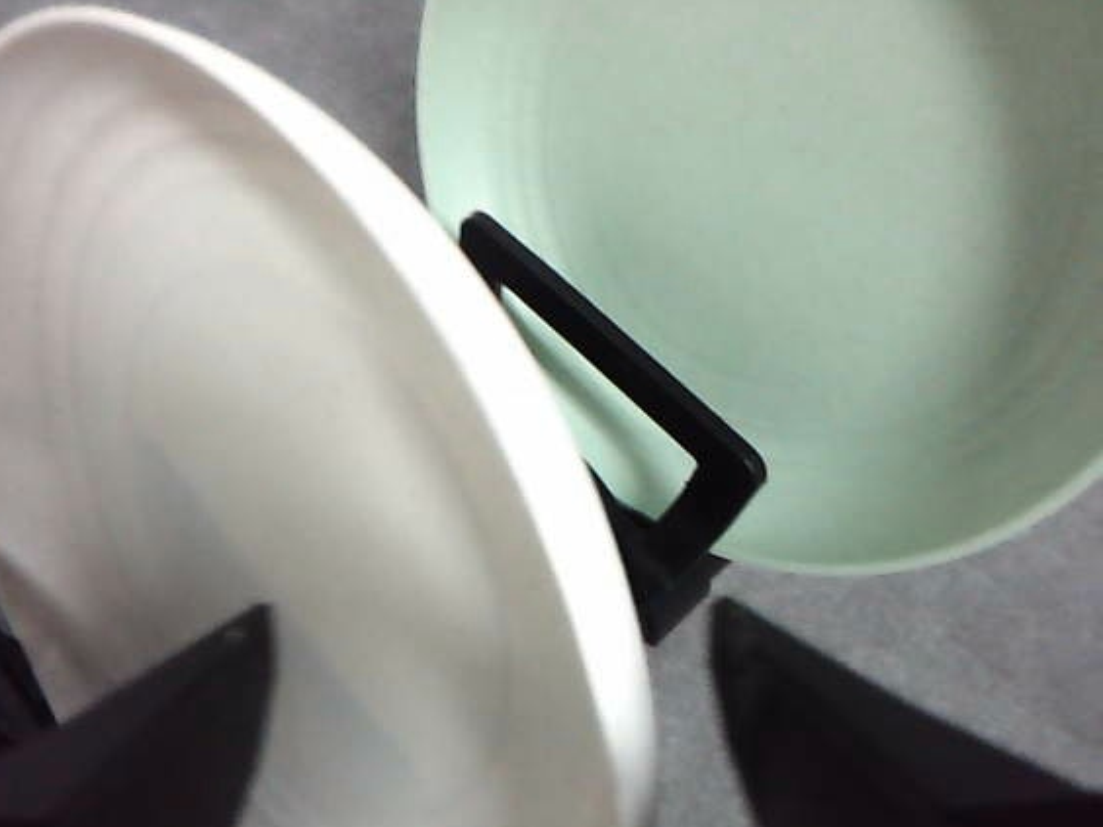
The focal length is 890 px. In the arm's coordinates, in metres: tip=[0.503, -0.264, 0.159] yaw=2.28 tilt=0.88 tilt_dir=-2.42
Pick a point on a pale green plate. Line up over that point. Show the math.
Pale green plate: pixel (826, 190)
Where the gripper would land: (491, 630)
Gap right in the picture ~ 0.079 m
Gap up in the picture ~ 0.117 m
Picture right, in the arm's axes = (cos(yaw), sin(yaw)) = (cos(2.28), sin(2.28)) = (-0.651, 0.759)
Picture up, in the arm's axes = (-sin(yaw), cos(yaw)) = (-0.759, -0.651)
Move = gap right * picture right + gap up * picture up = 0.079 * (-0.651, 0.759) + 0.117 * (-0.759, -0.651) = (-0.140, -0.016) m
Goal = tip + move = (0.503, -0.264) + (-0.140, -0.016) = (0.363, -0.280) m
Distance to move = sqrt((-0.140)**2 + (-0.016)**2) = 0.141 m
Already lined up (within 0.02 m)? 0.141 >= 0.02, so no
